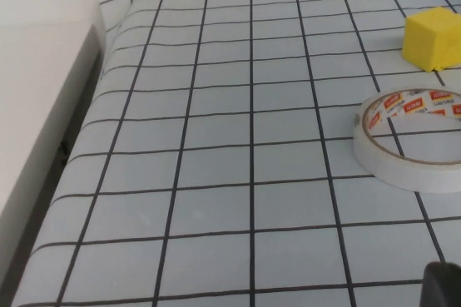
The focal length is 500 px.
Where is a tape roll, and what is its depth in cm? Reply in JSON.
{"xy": [428, 138], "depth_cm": 34.2}
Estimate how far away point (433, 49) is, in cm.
39.4
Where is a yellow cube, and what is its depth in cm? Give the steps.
Location: (436, 38)
Edge pixels: (433, 70), (440, 7)
Span in pixels = sqrt((440 - 433)^2 + (70 - 7)^2) = 63 px
Physical span ≈ 5.3 cm
Distance from the camera = focal length * physical span / span in pixels = 500 * 5.3 / 63 = 42.1 cm
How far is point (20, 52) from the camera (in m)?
0.59
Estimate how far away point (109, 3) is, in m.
0.62
